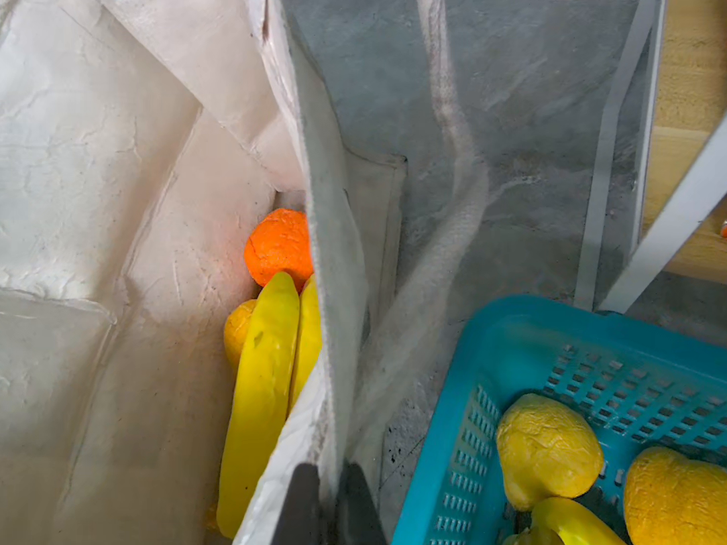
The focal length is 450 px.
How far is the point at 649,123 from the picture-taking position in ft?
0.692

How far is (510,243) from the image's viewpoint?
37.1cm

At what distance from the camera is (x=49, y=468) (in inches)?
9.25

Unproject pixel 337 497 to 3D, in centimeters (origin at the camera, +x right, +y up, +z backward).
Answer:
(-0.5, -3.8, -8.6)

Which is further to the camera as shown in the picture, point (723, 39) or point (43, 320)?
point (43, 320)

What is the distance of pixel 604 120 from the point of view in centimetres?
39.0

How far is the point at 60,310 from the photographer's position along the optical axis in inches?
9.77

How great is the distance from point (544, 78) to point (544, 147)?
7.2 cm

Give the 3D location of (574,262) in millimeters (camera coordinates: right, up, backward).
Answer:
(156, 9, -356)

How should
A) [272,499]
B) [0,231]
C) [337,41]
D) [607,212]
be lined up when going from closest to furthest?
[272,499], [0,231], [607,212], [337,41]

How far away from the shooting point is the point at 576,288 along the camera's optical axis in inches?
13.77

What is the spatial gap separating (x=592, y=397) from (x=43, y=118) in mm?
333

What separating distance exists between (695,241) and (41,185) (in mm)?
301

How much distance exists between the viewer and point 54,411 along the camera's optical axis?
242mm

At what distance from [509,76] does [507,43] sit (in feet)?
0.129

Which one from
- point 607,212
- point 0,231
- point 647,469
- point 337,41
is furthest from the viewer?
point 337,41

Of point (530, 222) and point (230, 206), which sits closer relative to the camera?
point (230, 206)

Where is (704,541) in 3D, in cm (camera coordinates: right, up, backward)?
(15.8, -11.7, -23.9)

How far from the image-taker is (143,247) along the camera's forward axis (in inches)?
11.28

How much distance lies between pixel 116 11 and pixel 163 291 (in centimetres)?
17.4

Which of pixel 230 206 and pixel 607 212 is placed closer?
pixel 230 206

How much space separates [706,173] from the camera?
0.442ft

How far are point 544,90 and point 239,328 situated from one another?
329 mm
